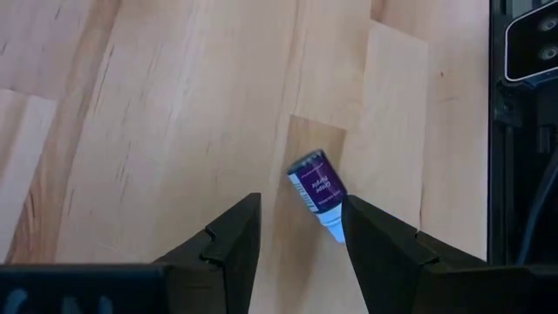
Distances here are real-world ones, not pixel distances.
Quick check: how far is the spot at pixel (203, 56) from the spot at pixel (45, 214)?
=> 88 mm.
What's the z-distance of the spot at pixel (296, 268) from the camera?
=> 128 mm.
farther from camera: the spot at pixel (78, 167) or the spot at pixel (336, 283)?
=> The spot at pixel (336, 283).
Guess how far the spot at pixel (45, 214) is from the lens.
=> 102 mm.
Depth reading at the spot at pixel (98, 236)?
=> 106 mm.
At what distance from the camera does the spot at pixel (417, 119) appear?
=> 160 mm.
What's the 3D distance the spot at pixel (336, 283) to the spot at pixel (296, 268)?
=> 22 mm.
